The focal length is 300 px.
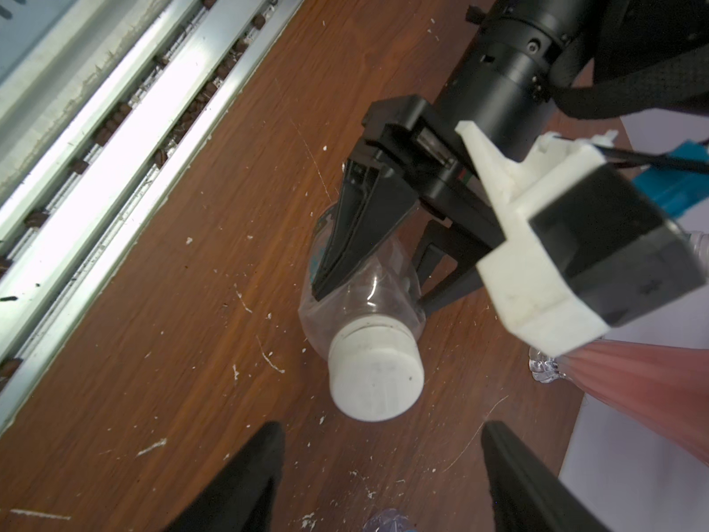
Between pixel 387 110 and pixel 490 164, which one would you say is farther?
pixel 387 110

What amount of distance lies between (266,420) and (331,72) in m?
0.30

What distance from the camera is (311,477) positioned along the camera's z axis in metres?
0.29

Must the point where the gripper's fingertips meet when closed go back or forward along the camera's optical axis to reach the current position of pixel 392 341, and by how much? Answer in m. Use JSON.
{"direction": "forward", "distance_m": 0.030}

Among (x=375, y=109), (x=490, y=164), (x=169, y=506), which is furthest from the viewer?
(x=169, y=506)

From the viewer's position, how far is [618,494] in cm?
46.1

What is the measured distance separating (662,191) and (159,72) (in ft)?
0.94

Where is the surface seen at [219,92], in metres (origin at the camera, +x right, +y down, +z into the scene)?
(-0.103, -0.124, 0.236)

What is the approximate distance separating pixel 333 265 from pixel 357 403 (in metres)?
0.07

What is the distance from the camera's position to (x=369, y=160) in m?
0.14

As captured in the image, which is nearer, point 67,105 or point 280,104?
point 67,105

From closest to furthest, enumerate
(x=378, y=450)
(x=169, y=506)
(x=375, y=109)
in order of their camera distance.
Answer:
(x=375, y=109)
(x=169, y=506)
(x=378, y=450)

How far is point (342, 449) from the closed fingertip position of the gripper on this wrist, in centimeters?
25.3

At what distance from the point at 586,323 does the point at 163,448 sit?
28.0 cm

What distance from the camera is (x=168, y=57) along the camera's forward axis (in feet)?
0.72

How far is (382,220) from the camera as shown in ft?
0.46

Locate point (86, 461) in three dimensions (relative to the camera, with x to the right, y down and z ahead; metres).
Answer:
(-0.178, 0.121, 0.208)

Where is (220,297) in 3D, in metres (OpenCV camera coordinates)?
(-0.105, 0.023, 0.243)

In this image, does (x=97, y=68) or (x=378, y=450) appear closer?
(x=97, y=68)

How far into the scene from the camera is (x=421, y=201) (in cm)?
14.7

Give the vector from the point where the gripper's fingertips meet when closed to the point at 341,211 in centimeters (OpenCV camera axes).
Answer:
(-1.3, -8.1, 7.7)

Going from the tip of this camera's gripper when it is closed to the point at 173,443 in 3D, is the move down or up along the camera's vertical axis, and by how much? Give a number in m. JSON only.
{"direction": "down", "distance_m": 0.074}

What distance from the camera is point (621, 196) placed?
0.08 m

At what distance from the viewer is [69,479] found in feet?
0.67

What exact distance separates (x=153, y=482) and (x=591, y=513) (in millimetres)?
279

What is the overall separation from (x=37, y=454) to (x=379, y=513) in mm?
311

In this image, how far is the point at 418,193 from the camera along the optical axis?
0.14 meters
